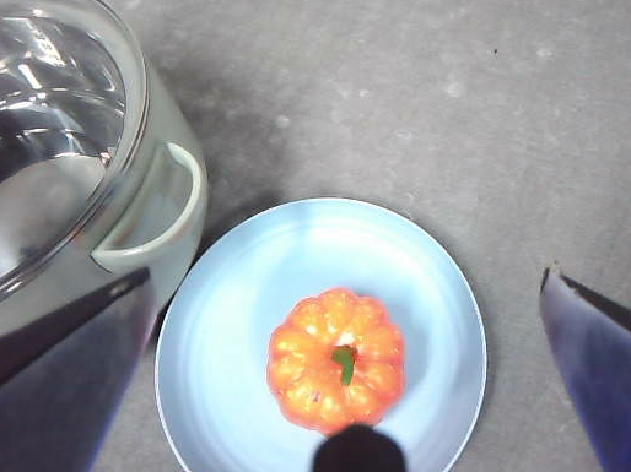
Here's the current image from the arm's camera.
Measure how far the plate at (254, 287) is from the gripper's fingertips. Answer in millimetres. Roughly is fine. 262 mm
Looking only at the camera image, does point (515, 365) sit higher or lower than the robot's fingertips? lower
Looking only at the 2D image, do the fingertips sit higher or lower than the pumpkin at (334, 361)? higher
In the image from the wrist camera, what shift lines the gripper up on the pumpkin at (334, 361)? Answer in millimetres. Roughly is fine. 8 mm left; 129 mm down
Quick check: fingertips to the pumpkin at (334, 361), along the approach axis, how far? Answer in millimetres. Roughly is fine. 128 mm
